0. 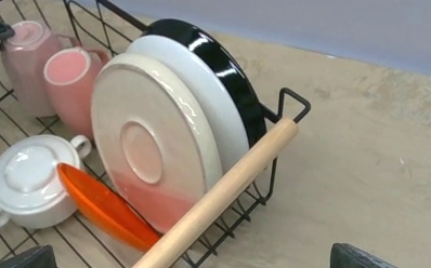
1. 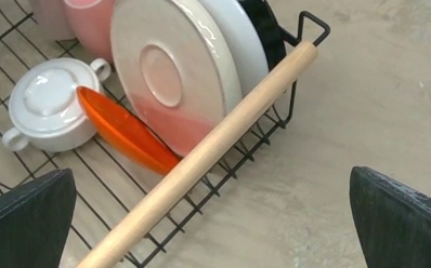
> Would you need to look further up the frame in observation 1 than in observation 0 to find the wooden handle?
yes
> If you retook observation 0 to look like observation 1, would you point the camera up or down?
down
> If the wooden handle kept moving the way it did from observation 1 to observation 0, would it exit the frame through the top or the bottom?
the bottom
